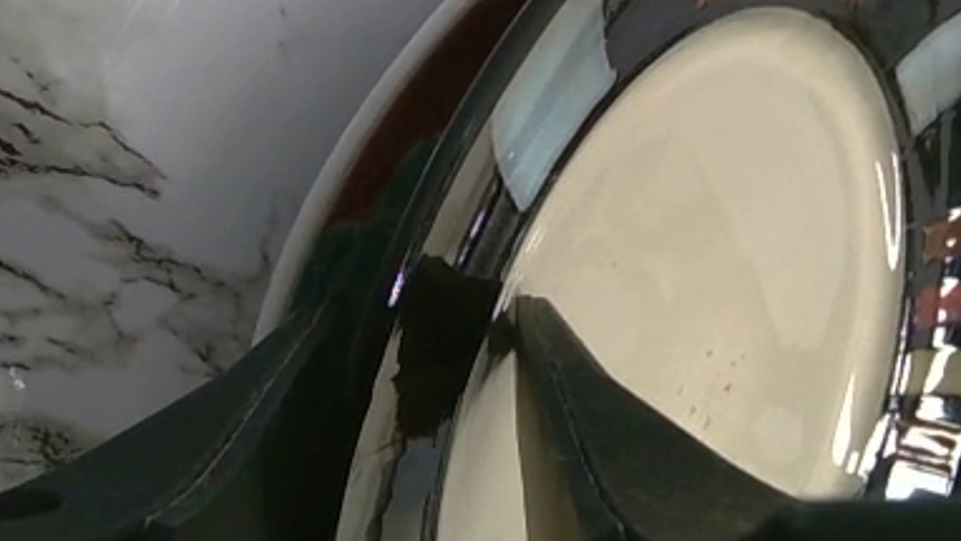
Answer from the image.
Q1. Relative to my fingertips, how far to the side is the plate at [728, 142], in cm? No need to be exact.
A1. In the left-right direction, the plate at [728, 142] is displaced from the claw by 6 centimetres right.

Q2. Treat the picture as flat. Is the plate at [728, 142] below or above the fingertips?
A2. The plate at [728, 142] appears above the fingertips in the picture.

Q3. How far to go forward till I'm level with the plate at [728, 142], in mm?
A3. In the pointing direction, the distance still to close between the jaws and the plate at [728, 142] is 50 millimetres.

